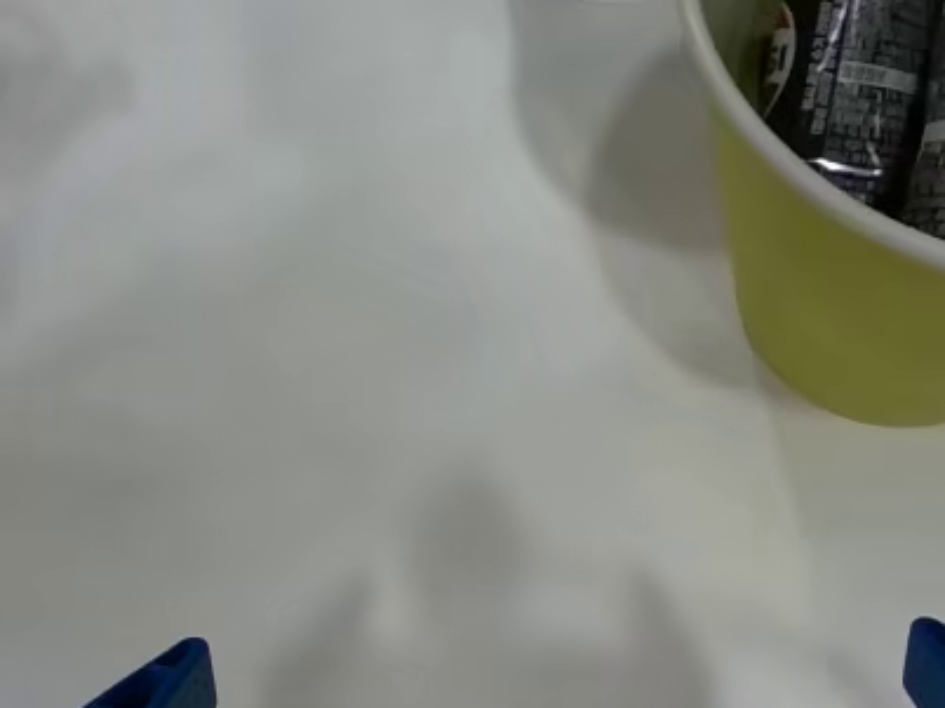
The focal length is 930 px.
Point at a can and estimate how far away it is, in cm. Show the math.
Position in the image: (845, 67)
Edges: (774, 30), (927, 58)
Span in the image = √((927 - 774)² + (58 - 30)²) = 156 px
Real span ≈ 4.9 cm
Depth = focal length × real span / span in the image = 930 × 4.9 / 156 = 29.2 cm
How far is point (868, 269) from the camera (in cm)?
24.0
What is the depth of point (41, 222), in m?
0.534
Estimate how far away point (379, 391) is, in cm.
47.4
